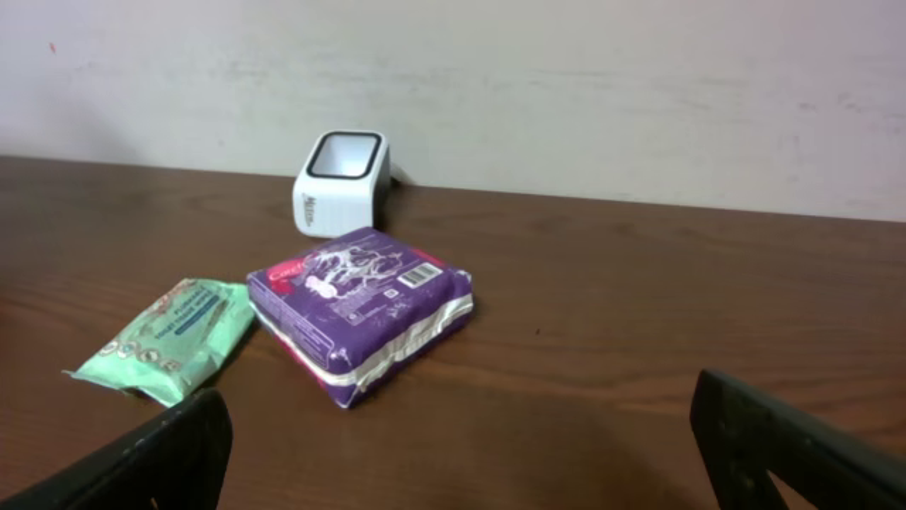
Horizontally, the purple pack is offset from the gripper to the left.
The Euclidean distance from the gripper fingertips to the white barcode scanner is 40 centimeters.
The mint-green packet sits 29 centimeters from the gripper's fingertips.
